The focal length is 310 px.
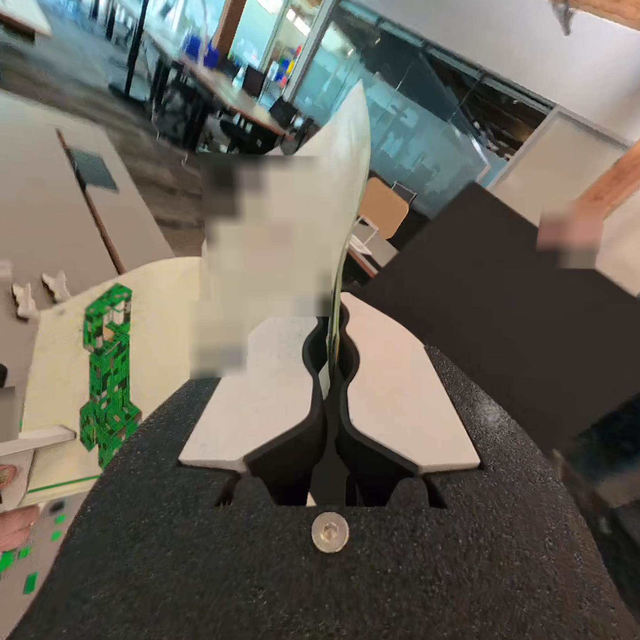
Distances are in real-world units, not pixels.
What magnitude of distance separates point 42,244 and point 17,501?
0.712 m

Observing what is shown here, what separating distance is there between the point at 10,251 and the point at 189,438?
3.002 feet

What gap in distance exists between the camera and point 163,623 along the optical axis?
0.136 ft

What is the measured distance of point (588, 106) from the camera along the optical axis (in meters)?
2.687

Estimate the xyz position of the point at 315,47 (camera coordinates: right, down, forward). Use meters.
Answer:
(-0.036, -4.233, 4.810)

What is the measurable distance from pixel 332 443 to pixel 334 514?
1.273ft

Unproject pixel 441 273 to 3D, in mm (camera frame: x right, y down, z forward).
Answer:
(158, -59, 389)

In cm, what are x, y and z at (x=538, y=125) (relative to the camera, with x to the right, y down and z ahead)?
(224.5, -198.1, 305.1)

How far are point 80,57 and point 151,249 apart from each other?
4.971 meters

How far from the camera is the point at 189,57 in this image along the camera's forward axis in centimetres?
323.8

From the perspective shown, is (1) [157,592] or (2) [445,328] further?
(2) [445,328]

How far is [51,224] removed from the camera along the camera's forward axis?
819 mm

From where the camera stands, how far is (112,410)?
26.5 centimetres

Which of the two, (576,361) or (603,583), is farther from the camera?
(576,361)

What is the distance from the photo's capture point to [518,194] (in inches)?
123.30

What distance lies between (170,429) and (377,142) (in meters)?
4.918

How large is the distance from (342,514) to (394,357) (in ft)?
0.154

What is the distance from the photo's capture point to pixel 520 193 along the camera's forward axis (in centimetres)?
311.5

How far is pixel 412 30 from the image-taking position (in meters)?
3.733

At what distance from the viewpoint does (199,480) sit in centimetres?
6.2
